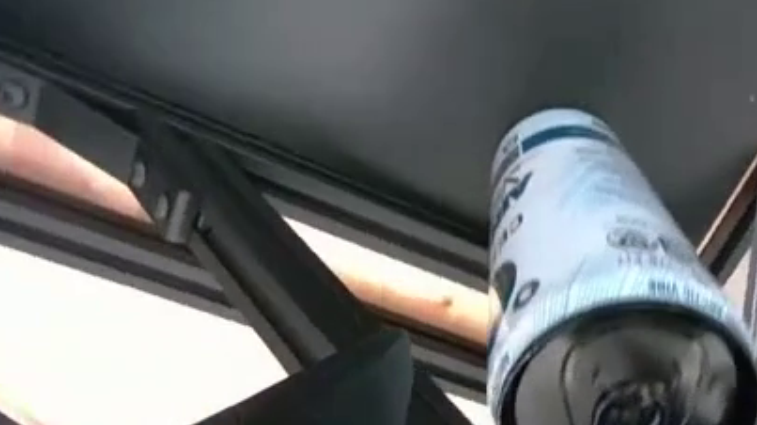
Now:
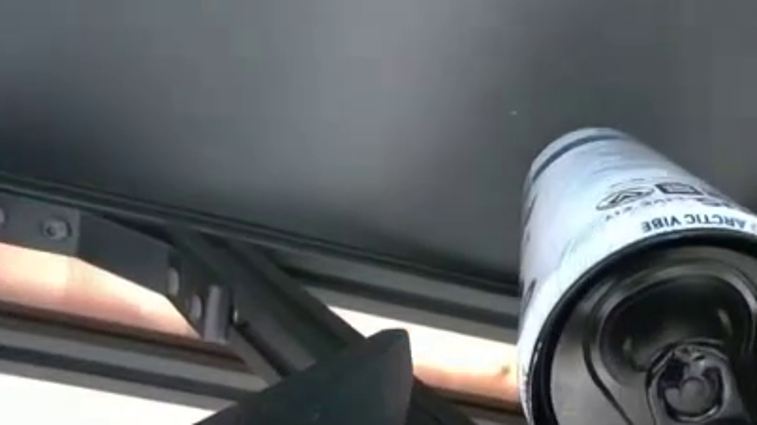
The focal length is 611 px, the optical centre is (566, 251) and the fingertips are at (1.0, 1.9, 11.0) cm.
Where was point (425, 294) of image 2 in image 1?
[382, 223]
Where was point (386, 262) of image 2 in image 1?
[352, 186]
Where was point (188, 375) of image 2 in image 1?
[134, 258]
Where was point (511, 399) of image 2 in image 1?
[444, 327]
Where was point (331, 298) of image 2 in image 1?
[287, 209]
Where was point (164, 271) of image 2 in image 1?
[130, 163]
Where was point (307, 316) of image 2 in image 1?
[273, 238]
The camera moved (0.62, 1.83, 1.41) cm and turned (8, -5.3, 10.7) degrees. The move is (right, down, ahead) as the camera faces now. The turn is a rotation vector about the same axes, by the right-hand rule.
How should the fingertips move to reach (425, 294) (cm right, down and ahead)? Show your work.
Same point in image 1: (382, 223)
Lens distortion: small
Without the rotation = (382, 223) rotated by (-8, 5.3, -10.7) degrees = (447, 337)
Shift in y = 337 - 294 = 43 px
Pixels from centre = 337 - 251 = 86 px
Depth = (focal length × move down - pixels from centre × move ahead) / shift = (611 × 1.83 - 86 × 1.41) / 43 = (1118.13 - 121.26) / 43 = 996.87 / 43 = 23.2 cm
Right of the camera = (x - centre x) × depth / focal length = (425 - 566) × 23.2 / 611 = -5.4 cm
Down from the camera = (y - centre y) × depth / focal length = (294 - 251) × 23.2 / 611 = 1.6 cm
From the fingertips = (right, down, depth) - fingertips = (-5.4, 1.6, 23.2) - (1.0, 1.9, 11.0) = (-6.4, -0.3, 12.2) cm
Would closing now pinch that exact spot? no
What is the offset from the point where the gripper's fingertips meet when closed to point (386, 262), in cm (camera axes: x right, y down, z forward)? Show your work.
Same point in image 1: (352, 186)
Lens distortion: small
Without the rotation = (352, 186) rotated by (-8, 5.3, -10.7) degrees = (413, 306)
Shift in y = 306 - 262 = 44 px
Pixels from centre = 306 - 251 = 55 px
Depth = (focal length × move down - pixels from centre × move ahead) / shift = (611 × 1.83 - 55 × 1.41) / 44 = (1118.13 - 77.55) / 44 = 1040.58 / 44 = 23.6 cm
Right of the camera = (x - centre x) × depth / focal length = (386 - 566) × 23.6 / 611 = -7.0 cm
Down from the camera = (y - centre y) × depth / focal length = (262 - 251) × 23.6 / 611 = 0.4 cm
From the fingertips = (right, down, depth) - fingertips = (-7.0, 0.4, 23.6) - (1.0, 1.9, 11.0) = (-8.0, -1.5, 12.6) cm
Would closing now pinch that exact spot? no
